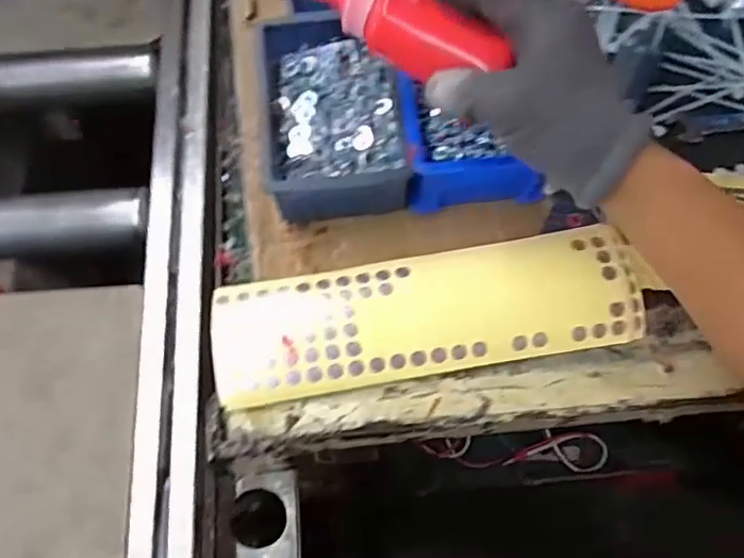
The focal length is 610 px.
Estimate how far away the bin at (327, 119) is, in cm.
42.8
